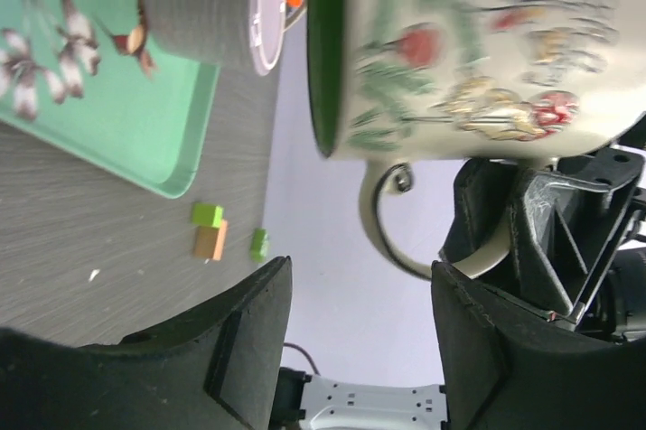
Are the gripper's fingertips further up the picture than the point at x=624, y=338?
yes

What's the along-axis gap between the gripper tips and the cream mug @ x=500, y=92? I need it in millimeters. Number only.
22

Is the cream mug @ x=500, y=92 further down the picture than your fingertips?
no

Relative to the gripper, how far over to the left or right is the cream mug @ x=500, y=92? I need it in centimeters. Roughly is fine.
right by 4

